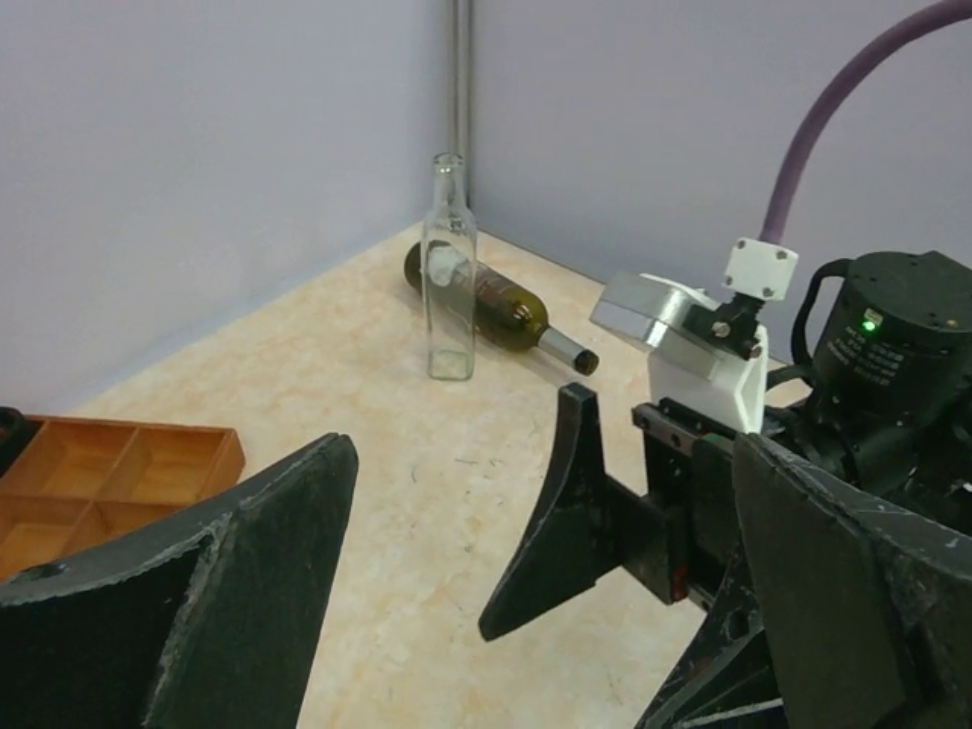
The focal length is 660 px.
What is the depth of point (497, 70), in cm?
94.6
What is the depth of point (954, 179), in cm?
68.7
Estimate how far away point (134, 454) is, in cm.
60.3
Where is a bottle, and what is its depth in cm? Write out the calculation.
Position in the image: (447, 289)
Edges: (416, 266), (469, 267)
Span in the image = √((469 − 416)² + (267 − 266)²) = 53 px
Actual span ≈ 5.5 cm
Depth = focal length × actual span ÷ span in the image = 660 × 5.5 ÷ 53 = 68.5 cm
